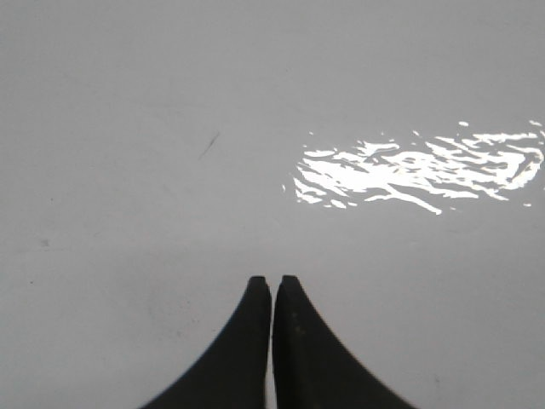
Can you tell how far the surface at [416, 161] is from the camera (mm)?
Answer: That's 199mm.
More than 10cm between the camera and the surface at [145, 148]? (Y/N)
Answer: Y
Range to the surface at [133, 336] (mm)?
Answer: About 178mm from the camera.
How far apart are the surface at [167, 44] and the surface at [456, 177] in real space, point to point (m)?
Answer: It's about 0.164m.
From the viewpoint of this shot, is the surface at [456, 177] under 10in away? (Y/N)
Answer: Y
